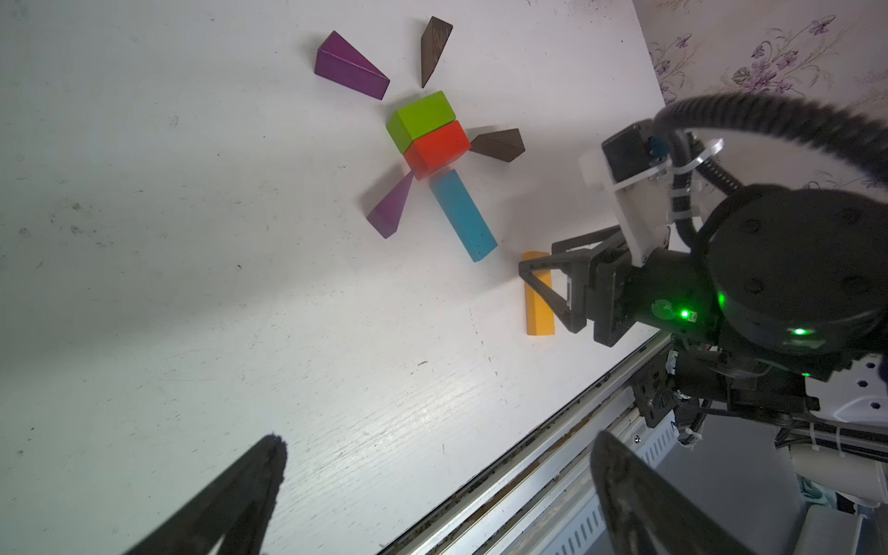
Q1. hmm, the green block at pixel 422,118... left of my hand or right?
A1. Left

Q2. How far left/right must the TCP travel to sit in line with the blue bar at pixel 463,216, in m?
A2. Right by 0.026 m

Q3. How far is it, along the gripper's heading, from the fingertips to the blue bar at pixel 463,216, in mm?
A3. 250 mm

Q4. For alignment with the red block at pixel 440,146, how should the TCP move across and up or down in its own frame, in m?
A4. Right by 0.001 m, up by 0.054 m

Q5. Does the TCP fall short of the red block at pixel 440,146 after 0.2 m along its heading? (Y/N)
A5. Y

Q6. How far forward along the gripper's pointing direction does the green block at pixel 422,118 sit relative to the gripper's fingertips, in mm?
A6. 267 mm

